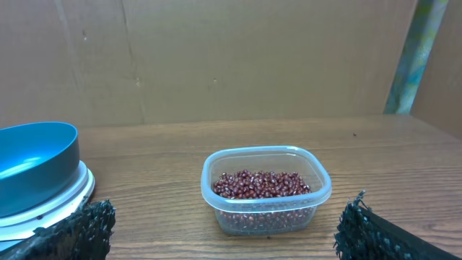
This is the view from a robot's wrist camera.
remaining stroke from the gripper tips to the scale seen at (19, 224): 14 cm
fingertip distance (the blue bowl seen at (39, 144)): 43 cm
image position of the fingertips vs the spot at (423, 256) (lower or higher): higher
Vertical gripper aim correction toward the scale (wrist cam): down
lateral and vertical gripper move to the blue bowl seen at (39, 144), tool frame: left 32 cm; down 11 cm
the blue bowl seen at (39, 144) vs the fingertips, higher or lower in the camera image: higher
